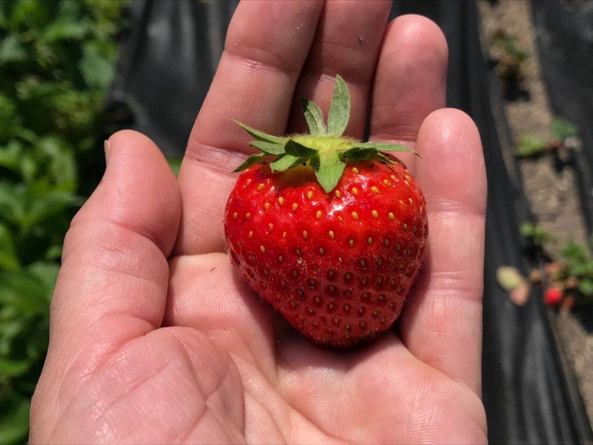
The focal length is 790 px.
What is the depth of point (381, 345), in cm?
21.1
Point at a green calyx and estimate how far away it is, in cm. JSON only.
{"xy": [319, 143], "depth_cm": 19.7}
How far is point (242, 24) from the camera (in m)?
0.230
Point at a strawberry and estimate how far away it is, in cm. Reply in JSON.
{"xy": [326, 228], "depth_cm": 18.6}
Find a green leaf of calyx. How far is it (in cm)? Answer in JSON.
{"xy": [387, 147], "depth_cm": 19.5}
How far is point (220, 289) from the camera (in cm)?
21.4
